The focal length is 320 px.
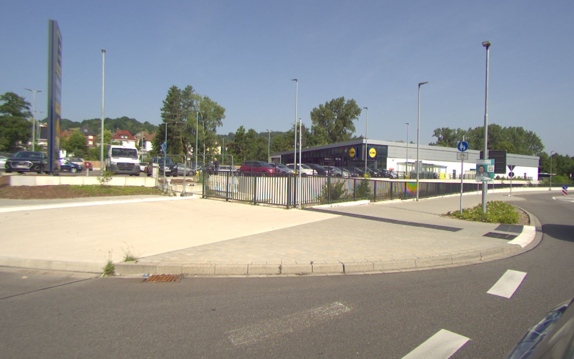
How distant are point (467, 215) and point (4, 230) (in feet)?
45.5

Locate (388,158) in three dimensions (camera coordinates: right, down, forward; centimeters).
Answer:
(2001, -398, 6302)

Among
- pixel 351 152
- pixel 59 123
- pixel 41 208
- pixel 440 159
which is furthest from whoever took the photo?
pixel 440 159

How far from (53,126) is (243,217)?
13.6m

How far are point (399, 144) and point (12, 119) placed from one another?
285 ft

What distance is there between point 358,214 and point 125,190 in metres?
12.0

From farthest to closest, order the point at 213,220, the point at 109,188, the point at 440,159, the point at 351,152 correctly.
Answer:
the point at 440,159, the point at 351,152, the point at 109,188, the point at 213,220

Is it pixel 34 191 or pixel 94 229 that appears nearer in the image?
pixel 94 229

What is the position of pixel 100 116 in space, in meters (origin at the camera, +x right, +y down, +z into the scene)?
(-12.00, -3.87, 20.27)

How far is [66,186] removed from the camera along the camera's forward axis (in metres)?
15.8

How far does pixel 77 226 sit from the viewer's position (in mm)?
7656

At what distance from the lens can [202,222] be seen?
8.62 m

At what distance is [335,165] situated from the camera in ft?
101

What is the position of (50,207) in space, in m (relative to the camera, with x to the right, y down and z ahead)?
(-7.83, 0.90, 10.50)

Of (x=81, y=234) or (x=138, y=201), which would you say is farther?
(x=138, y=201)

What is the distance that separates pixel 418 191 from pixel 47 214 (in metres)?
20.9

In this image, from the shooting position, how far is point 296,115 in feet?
87.6

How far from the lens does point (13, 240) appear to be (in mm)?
6138

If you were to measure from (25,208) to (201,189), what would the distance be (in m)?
9.06

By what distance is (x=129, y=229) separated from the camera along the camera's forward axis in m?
7.40

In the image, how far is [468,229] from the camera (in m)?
8.58

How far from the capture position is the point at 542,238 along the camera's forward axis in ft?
26.5
